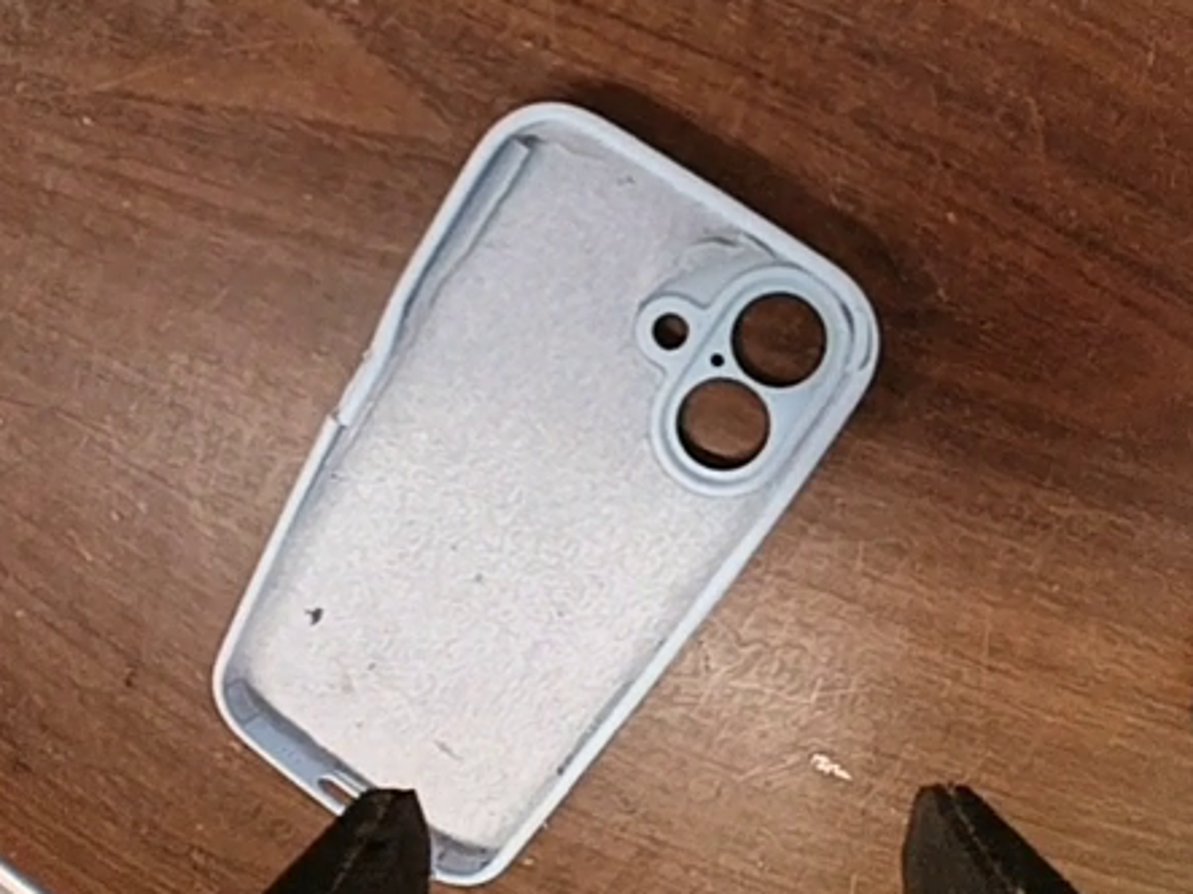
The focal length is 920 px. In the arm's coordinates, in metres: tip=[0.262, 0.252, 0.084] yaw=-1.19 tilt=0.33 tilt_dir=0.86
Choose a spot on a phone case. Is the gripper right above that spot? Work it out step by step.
Phone case: at (502, 545)
Where the gripper would land: (724, 603)
Gap right in the image: about -0.042 m
Gap up in the image: about 0.010 m
Image right, in the arm's axes = (cos(yaw), sin(yaw)) = (cos(-1.19), sin(-1.19)) = (0.372, -0.928)
Image up, in the arm's axes = (-sin(yaw), cos(yaw)) = (0.928, 0.372)
Move = gap right * image right + gap up * image up = -0.042 * (0.372, -0.928) + 0.010 * (0.928, 0.372) = (-0.006, 0.043) m
Target = tip + move = (0.262, 0.252) + (-0.006, 0.043) = (0.256, 0.295) m
Distance to move = sqrt((-0.006)^2 + 0.043^2) = 0.043 m
Lined up (within 0.02 m)? 0.043 >= 0.02, so no
